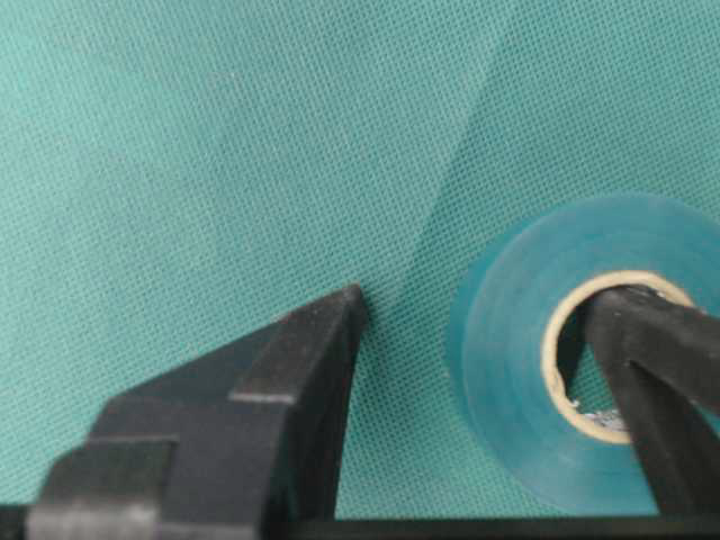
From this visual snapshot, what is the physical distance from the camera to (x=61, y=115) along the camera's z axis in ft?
0.53

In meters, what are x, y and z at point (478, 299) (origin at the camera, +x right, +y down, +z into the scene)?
(0.026, 0.004, 0.154)

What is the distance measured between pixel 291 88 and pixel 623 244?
3.21 inches

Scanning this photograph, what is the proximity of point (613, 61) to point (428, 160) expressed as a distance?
0.168ft

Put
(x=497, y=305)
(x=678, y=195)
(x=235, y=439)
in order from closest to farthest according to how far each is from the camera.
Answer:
(x=235, y=439), (x=497, y=305), (x=678, y=195)

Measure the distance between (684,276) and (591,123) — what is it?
0.04m

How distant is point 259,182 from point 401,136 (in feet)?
0.11

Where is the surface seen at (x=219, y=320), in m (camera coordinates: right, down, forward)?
(-0.031, 0.009, 0.166)

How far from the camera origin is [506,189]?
17.2 cm

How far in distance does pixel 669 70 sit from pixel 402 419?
0.347 ft

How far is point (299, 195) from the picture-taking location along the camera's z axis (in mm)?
168

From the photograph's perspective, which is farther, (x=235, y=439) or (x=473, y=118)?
(x=473, y=118)

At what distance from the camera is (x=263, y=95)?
16.7 centimetres

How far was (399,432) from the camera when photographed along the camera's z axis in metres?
0.17

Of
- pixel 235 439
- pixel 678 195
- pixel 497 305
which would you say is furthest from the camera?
pixel 678 195

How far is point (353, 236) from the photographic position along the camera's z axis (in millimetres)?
169

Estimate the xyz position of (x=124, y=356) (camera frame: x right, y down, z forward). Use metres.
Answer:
(-0.052, 0.017, 0.163)

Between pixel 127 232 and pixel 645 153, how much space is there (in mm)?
123

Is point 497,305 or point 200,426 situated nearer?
point 200,426

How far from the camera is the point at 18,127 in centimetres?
16.1

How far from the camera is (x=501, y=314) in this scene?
0.15 m

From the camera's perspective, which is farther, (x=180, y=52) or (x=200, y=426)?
(x=180, y=52)

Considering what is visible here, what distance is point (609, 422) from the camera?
0.16 meters
